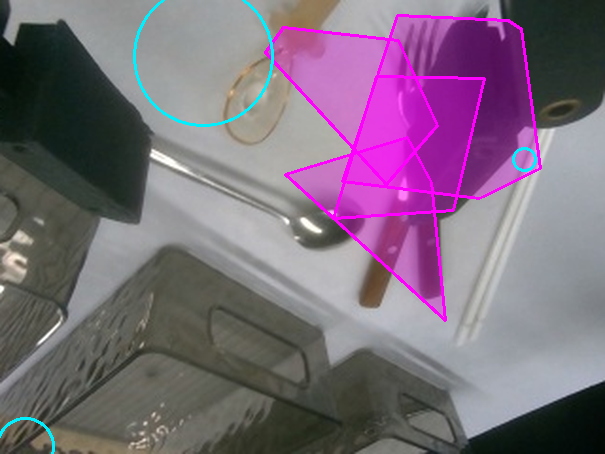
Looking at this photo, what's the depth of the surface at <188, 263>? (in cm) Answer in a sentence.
The surface at <188, 263> sits about 25.6 centimetres away.
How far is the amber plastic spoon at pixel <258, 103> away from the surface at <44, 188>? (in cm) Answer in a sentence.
My estimate is 11.3 centimetres.
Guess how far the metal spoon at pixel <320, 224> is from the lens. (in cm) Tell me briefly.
Maybe 24.9 centimetres.
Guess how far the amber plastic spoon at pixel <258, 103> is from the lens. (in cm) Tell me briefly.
About 20.4 centimetres.
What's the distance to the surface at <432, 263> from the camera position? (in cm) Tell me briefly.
27.9 centimetres.
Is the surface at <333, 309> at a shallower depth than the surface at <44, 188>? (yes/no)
No
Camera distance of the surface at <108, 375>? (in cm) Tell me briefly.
About 21.2 centimetres from the camera.
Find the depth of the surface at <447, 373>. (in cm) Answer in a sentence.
That's 40.0 centimetres.
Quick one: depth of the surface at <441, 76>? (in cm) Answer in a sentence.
I'd say 7.7 centimetres.
